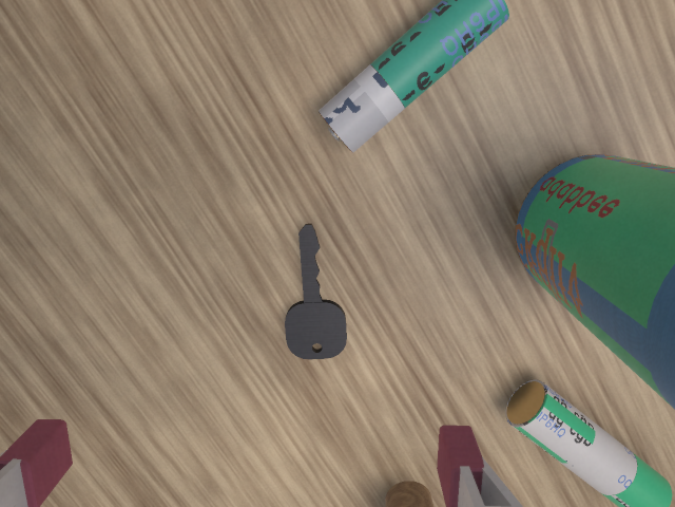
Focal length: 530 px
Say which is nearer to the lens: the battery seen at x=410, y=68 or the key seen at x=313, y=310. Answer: The battery.
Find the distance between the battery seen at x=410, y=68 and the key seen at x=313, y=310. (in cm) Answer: ~9.4 centimeters.
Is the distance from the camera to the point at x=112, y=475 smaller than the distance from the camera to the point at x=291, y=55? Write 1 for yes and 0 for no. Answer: 0
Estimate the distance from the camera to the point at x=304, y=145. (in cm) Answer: ~18.9 centimeters.
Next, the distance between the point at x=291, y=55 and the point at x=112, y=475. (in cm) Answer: ~19.0 centimeters.
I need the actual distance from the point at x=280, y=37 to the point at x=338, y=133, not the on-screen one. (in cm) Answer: ~4.1 centimeters.
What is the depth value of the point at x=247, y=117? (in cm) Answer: ~18.7 centimeters.
